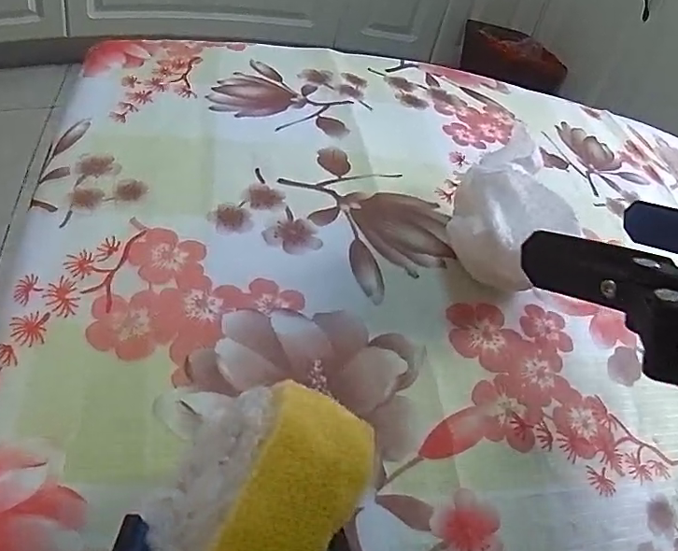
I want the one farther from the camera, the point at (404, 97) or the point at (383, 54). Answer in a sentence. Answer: The point at (383, 54) is further.
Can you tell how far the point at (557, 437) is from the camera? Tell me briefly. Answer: Roughly 19.2 cm from the viewpoint.
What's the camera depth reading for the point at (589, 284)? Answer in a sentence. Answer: It's 16.0 cm away.
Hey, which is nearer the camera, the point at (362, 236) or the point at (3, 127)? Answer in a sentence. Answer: The point at (362, 236) is the nearer one.
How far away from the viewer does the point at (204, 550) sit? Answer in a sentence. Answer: It's 9.0 cm away.
